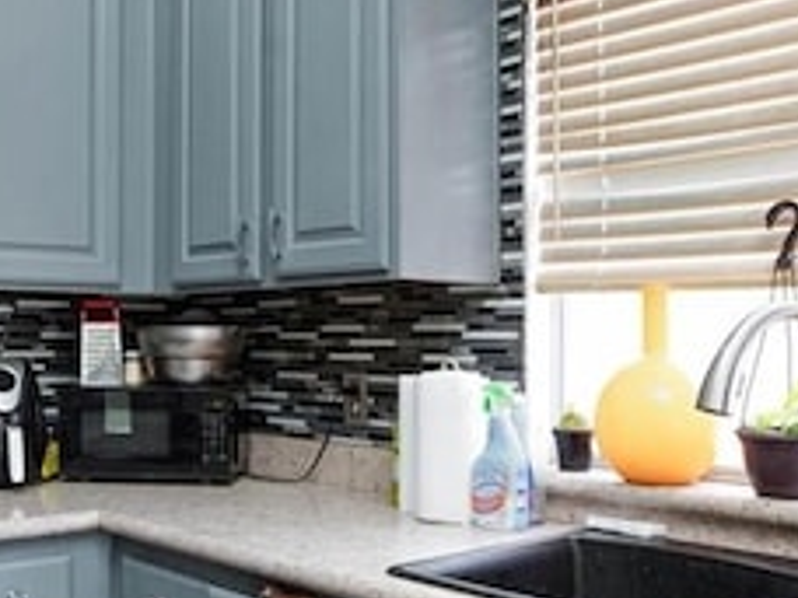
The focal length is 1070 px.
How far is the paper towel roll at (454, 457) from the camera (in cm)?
194.8
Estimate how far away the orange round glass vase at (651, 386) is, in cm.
185.1
